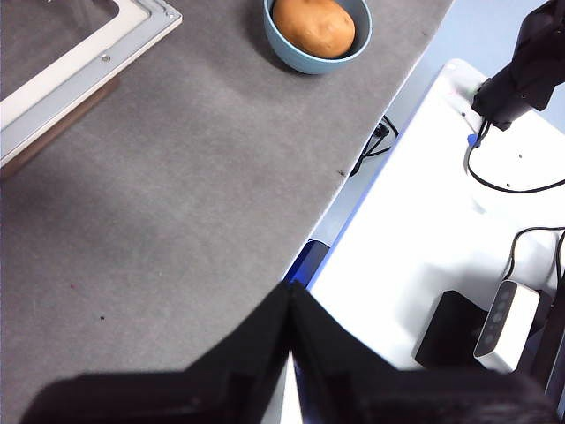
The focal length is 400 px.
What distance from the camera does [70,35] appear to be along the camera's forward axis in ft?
1.307

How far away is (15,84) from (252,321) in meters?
0.393

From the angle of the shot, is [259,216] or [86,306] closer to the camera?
[86,306]

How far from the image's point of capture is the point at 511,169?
0.504 m

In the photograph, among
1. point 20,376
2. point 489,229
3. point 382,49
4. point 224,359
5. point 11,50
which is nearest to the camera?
point 224,359

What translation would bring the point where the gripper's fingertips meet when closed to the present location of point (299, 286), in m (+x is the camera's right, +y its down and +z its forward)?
(0.002, -0.007, 0.001)

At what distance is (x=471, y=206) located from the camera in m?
0.472

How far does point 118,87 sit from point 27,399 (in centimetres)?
28.4

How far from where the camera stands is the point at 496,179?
49.3 cm

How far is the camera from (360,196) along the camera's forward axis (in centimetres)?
44.4

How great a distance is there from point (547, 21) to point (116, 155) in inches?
16.52

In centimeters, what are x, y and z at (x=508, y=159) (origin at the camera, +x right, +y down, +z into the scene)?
(27.6, -6.7, 50.7)

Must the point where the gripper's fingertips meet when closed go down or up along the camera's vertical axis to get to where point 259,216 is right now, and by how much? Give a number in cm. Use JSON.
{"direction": "up", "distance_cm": 2.5}

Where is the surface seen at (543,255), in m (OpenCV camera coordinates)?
(0.303, 0.052, 0.481)

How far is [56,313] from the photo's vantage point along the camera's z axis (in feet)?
1.082

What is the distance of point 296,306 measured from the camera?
0.109m

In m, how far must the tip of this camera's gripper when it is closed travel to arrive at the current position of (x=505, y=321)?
0.270

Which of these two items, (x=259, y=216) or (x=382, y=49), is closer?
(x=259, y=216)

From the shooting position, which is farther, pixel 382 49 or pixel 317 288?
pixel 382 49

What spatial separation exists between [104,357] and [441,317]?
32.3 centimetres

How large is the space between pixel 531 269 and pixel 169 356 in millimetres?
408

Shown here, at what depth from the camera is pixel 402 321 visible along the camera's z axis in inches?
16.10

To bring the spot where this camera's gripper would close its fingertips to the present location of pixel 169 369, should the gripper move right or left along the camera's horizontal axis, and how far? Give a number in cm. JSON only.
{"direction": "left", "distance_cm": 10.1}

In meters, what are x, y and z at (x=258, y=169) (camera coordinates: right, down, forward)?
(-0.032, -0.045, 0.414)

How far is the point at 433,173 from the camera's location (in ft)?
1.542

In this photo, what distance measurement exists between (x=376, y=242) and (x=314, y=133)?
137 millimetres

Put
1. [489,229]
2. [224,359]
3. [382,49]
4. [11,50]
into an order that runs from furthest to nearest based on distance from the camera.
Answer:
[382,49]
[489,229]
[11,50]
[224,359]
